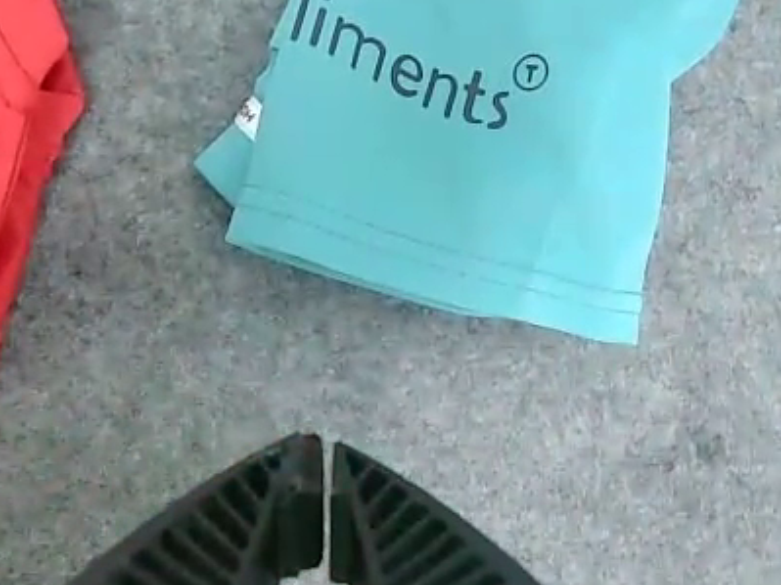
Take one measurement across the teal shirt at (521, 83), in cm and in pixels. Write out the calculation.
Actual span ≈ 13.0 cm
Endpoints: (285, 13), (667, 127)
Span in the image = √((667 - 285)² + (127 - 13)²) = 399 px
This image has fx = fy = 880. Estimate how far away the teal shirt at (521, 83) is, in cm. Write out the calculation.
Depth = focal length × actual span / span in the image = 880 × 13.0 / 399 = 28.7 cm
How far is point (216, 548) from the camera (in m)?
0.107
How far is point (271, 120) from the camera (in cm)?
26.2
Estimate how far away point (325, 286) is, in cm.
29.5
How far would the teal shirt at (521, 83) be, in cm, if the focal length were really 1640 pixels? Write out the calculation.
Depth = focal length × actual span / span in the image = 1640 × 13.0 / 399 = 53.4 cm
